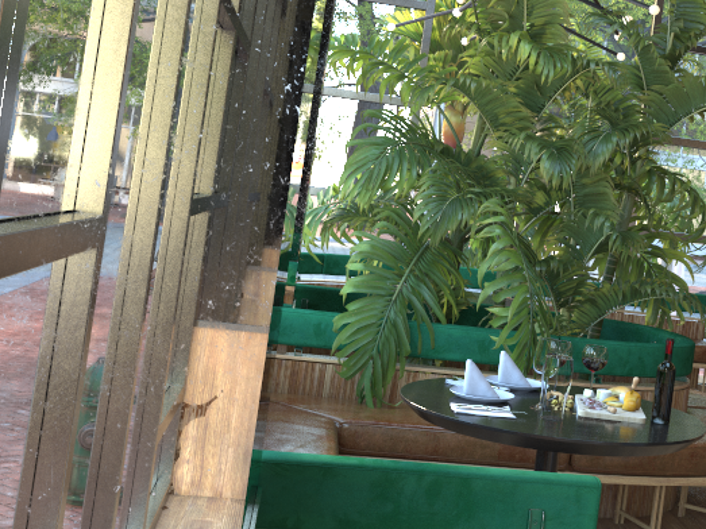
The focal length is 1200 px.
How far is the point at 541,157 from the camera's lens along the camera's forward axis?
5.57 meters

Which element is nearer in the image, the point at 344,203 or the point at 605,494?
the point at 605,494

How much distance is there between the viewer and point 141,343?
67.6 inches

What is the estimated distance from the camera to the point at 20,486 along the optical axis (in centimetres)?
173

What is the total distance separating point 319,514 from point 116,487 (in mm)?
1121

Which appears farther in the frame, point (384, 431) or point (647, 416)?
point (384, 431)

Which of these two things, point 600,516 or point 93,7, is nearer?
point 93,7

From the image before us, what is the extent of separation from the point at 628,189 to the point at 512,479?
12.5 feet

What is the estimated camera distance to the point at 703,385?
9.55 metres

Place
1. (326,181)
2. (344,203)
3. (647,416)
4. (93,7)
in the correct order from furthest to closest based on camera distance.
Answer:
1. (326,181)
2. (344,203)
3. (647,416)
4. (93,7)

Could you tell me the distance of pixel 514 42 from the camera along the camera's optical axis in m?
5.71

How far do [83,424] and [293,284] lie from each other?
401 cm

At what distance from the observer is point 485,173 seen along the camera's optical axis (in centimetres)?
614

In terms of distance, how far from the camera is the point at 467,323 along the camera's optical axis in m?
6.86

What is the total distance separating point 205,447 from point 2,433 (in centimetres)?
26

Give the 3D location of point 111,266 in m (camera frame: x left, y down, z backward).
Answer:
(0.32, 0.00, -1.71)

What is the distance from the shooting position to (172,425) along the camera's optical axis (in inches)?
68.0

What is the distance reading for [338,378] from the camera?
18.6 ft

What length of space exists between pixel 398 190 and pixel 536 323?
0.91 m

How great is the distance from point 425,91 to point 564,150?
2.60ft

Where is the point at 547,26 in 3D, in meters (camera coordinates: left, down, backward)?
(-1.00, -1.25, -6.19)

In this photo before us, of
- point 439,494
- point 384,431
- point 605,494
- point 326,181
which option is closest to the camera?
point 439,494

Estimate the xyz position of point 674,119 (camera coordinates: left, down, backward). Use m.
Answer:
(-1.71, -0.77, -6.25)
